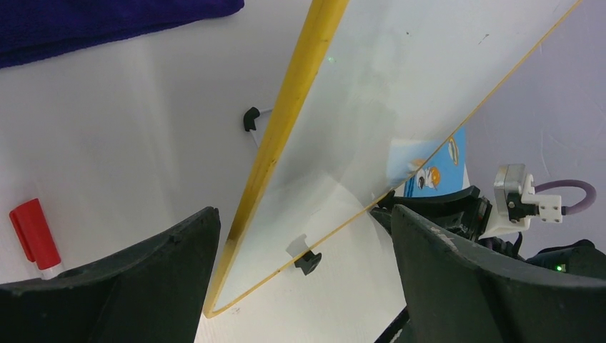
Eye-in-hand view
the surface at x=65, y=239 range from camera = 0.196 m
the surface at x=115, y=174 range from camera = 0.220 m
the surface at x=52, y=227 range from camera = 0.193 m
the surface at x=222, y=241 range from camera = 0.270 m
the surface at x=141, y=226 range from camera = 0.228 m
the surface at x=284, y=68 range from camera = 0.344 m
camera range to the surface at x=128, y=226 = 0.222 m
